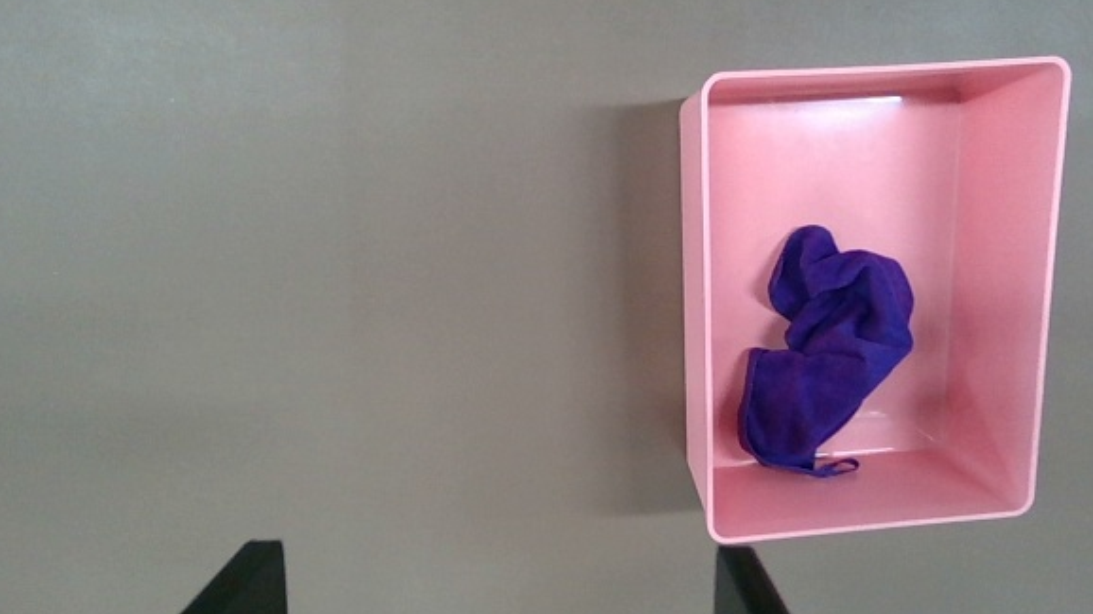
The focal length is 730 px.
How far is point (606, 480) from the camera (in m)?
0.612
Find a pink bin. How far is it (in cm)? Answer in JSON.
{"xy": [927, 161], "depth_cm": 57.5}
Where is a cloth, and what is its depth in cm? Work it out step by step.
Position in the image: (844, 301)
Opposite edges: (795, 471), (859, 250)
Span in pixels = √((859 − 795)² + (471 − 250)²) = 230 px
Real span ≈ 18.2 cm
Depth = focal length × real span ÷ span in pixels = 730 × 18.2 ÷ 230 = 57.8 cm
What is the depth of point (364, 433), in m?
0.589
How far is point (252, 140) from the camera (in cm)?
53.6
